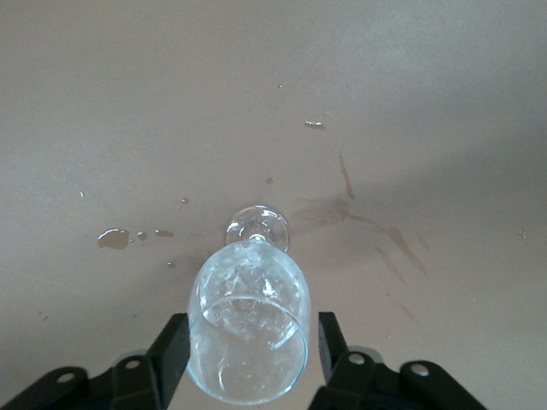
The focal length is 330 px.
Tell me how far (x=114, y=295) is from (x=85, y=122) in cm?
18.9

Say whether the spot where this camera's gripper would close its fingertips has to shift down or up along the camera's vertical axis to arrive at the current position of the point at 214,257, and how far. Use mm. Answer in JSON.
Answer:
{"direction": "up", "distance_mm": 26}

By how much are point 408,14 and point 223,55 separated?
182 mm

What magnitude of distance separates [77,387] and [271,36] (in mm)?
313

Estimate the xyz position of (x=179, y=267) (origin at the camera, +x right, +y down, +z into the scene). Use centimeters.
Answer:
(-10.6, 6.8, 36.4)

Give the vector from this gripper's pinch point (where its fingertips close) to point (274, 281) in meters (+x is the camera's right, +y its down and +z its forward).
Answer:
(0.010, -0.014, 0.037)

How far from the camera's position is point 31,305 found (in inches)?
14.58

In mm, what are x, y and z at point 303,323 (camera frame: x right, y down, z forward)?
(17, 70, 196)

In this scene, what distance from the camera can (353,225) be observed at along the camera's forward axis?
1.169 feet

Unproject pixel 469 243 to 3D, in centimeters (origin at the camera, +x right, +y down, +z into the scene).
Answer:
(21.5, 4.1, 36.3)

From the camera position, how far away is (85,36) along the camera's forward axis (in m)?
0.31

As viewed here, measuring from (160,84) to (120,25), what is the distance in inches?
2.54

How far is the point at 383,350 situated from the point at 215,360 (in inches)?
10.98

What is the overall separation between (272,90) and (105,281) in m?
0.28

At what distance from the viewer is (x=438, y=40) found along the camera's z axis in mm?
319

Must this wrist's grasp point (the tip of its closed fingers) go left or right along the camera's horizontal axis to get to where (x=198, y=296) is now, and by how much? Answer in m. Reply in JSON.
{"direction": "left", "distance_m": 0.035}

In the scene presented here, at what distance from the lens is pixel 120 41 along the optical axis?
0.32 meters

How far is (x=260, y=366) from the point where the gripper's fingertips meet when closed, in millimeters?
35

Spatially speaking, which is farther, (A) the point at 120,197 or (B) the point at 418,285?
(B) the point at 418,285

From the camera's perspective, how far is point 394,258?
36.5cm

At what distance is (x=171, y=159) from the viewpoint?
1.112 feet

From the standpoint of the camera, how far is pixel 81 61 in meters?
0.32

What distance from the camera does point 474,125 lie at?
1.104 ft

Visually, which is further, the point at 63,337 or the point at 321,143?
the point at 63,337
